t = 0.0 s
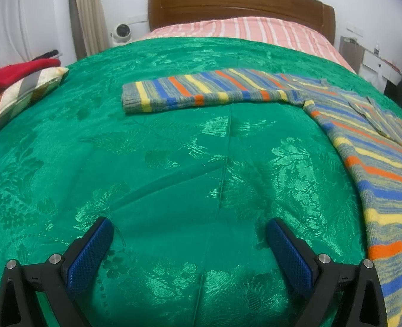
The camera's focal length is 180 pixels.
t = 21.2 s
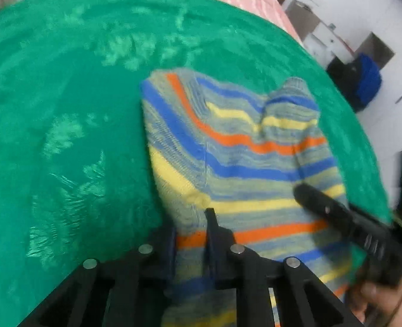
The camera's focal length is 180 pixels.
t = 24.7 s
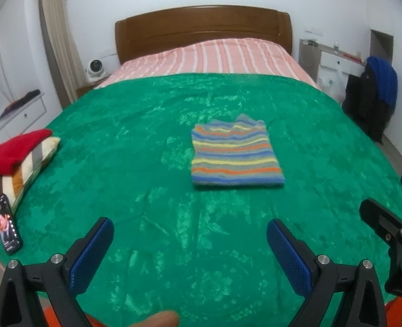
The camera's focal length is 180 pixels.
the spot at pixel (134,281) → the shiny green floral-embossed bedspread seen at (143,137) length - 396 mm.
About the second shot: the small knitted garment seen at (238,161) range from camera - 122 mm.
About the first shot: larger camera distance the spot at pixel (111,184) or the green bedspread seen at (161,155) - The green bedspread seen at (161,155).
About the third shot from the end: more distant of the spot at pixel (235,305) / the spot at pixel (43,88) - The spot at pixel (43,88).
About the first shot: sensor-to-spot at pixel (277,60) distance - 446 mm.
